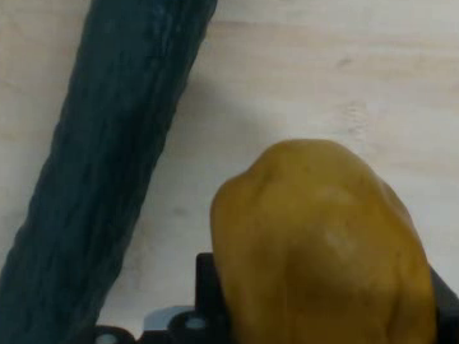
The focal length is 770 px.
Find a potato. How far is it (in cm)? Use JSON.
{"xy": [325, 270], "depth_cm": 15.2}
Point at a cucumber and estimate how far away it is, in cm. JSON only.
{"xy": [121, 156], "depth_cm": 24.3}
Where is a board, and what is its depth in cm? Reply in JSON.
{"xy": [453, 41], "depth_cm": 25.5}
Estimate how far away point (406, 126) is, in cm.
25.8
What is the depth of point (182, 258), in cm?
26.5
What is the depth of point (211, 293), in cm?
16.1
